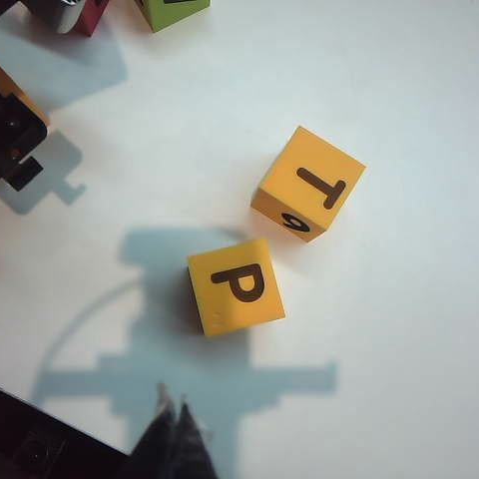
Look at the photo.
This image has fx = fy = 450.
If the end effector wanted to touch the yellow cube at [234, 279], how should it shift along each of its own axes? Right: 1.5 cm; down: 8.4 cm; forward: 15.9 cm.
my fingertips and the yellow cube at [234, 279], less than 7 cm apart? Nope.
